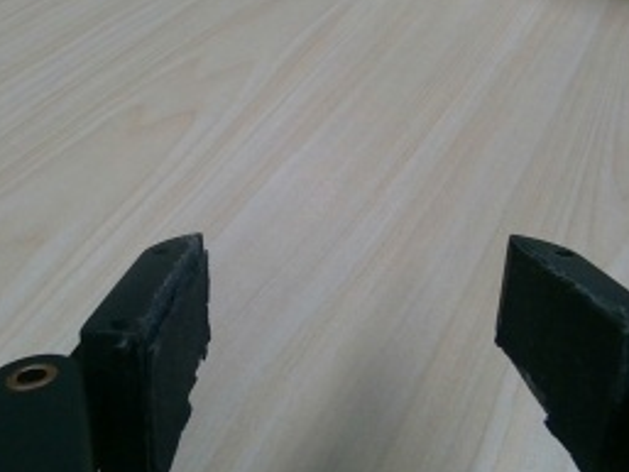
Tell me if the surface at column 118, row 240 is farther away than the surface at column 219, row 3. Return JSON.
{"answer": false}

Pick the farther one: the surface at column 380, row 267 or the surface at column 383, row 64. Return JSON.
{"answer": "surface at column 383, row 64"}

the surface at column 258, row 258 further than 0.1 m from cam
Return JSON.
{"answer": true}

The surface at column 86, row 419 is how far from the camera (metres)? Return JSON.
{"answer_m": 0.06}

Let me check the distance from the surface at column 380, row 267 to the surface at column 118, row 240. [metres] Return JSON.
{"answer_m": 0.09}

